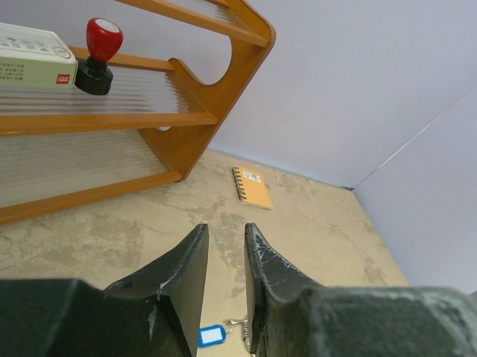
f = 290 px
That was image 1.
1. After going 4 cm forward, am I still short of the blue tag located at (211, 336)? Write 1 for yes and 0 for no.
0
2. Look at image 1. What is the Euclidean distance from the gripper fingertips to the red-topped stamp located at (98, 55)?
27.7 cm.
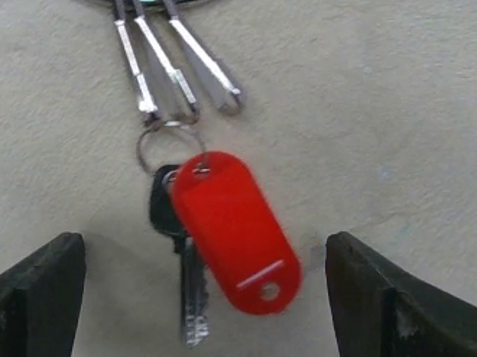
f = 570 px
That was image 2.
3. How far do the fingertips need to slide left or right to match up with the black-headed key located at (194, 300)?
Left 0.3 cm.
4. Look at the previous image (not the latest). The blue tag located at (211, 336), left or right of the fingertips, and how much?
Left 3.3 cm.
